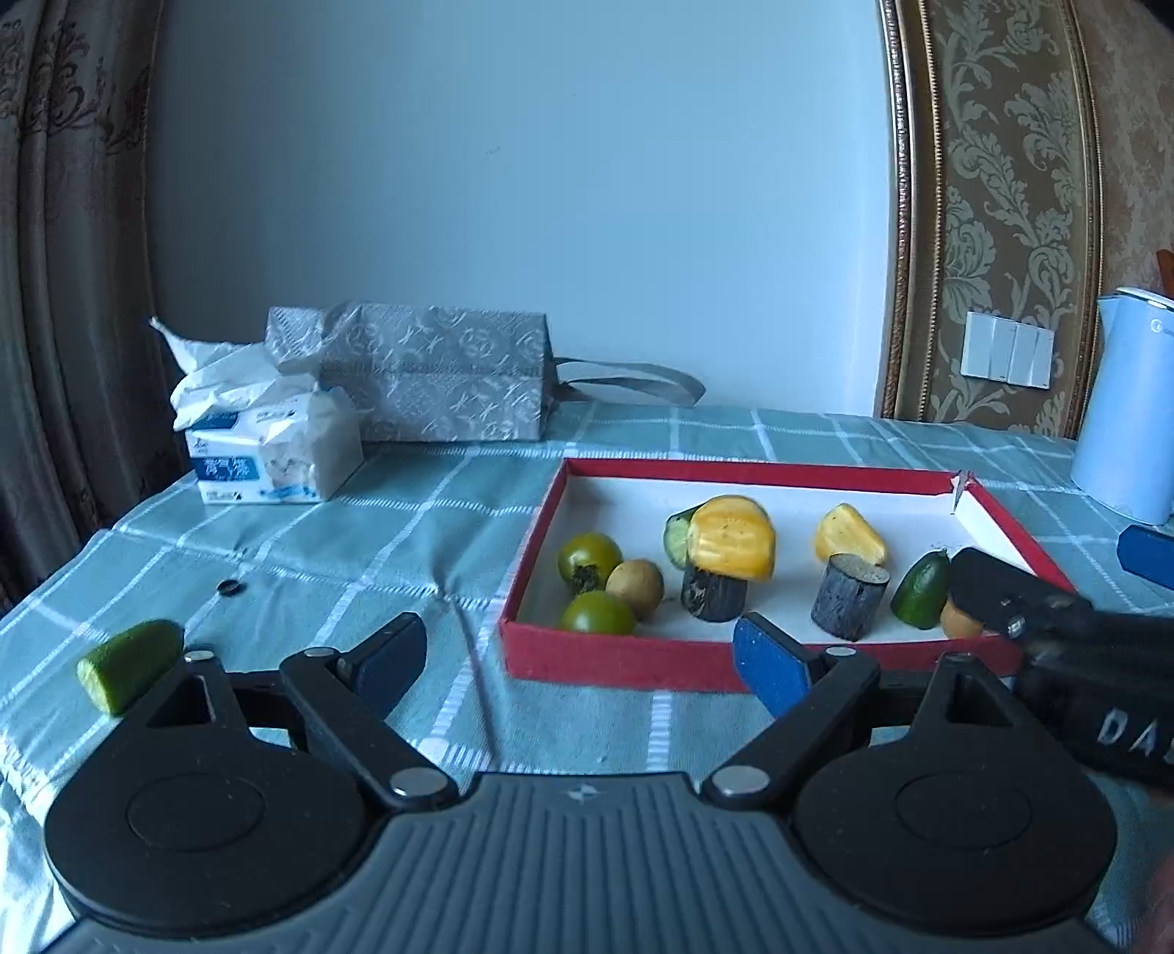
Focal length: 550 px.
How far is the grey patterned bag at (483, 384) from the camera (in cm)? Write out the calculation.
Actual size ≈ 11.5 cm
Endpoints: (480, 440), (488, 311)
Apparent size = √((488 − 480)² + (440 − 311)²) = 129 px
Depth = focal length × actual size / apparent size = 550 × 11.5 / 129 = 49.0 cm
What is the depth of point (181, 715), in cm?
7.1
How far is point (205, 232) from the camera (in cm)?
74.0
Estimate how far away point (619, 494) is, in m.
0.387
